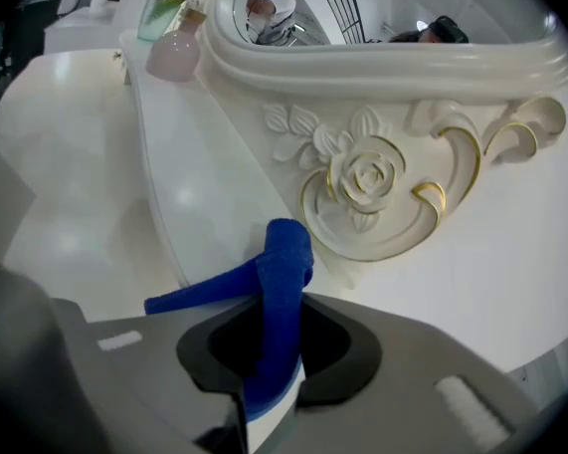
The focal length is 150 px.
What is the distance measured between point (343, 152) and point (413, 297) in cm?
16.8

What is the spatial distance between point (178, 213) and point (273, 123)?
13.5 cm

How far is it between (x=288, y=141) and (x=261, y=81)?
3.03 inches

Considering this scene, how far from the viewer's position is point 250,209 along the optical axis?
0.479 ft

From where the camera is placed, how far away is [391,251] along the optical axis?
0.127 m

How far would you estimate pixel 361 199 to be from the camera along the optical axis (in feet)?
0.381

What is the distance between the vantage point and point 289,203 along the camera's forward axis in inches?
6.74

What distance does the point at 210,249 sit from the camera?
108mm

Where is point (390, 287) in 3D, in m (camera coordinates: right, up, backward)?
(0.117, -0.068, -0.141)

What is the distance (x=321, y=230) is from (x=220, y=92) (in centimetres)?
23.7

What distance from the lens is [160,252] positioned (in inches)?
5.84

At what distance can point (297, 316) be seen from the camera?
84 millimetres

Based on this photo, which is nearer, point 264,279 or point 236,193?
point 264,279

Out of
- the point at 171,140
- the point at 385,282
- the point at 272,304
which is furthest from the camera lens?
the point at 385,282

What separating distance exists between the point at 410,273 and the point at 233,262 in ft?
0.559

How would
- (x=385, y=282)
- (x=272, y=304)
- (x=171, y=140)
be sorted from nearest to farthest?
(x=272, y=304) < (x=171, y=140) < (x=385, y=282)

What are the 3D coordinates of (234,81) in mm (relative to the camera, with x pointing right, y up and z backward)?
(-64, 186, -139)

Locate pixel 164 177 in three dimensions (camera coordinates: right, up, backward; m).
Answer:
(-0.098, 0.039, -0.100)

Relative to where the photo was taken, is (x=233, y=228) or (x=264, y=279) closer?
(x=264, y=279)

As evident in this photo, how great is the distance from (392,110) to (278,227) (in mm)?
133

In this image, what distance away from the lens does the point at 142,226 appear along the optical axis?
0.466 ft

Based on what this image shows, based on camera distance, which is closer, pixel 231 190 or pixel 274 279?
pixel 274 279

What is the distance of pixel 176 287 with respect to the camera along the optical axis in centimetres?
14.7
